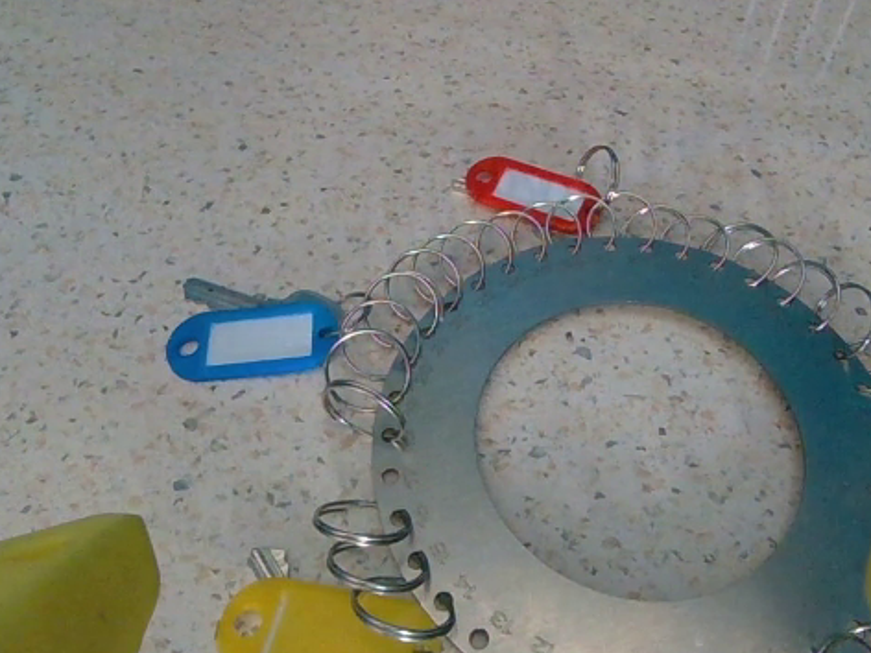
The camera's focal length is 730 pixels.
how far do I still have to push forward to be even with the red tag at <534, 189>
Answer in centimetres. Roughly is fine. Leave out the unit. 17
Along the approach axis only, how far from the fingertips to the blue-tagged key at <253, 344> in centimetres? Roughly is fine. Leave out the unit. 11
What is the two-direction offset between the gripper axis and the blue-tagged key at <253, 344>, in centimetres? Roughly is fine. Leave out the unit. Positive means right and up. [-7, -4]
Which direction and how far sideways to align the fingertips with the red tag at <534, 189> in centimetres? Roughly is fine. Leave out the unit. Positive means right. +1
